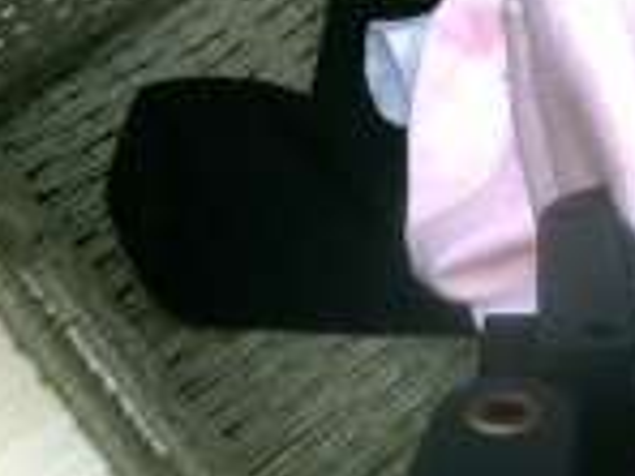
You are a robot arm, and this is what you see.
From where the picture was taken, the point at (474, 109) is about 28.4 cm away.
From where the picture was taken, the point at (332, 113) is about 29.7 cm away.
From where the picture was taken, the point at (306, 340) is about 31.2 cm away.
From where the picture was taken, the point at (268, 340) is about 31.3 cm away.
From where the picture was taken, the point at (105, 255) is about 32.3 cm away.
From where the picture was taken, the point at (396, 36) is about 29.6 cm away.
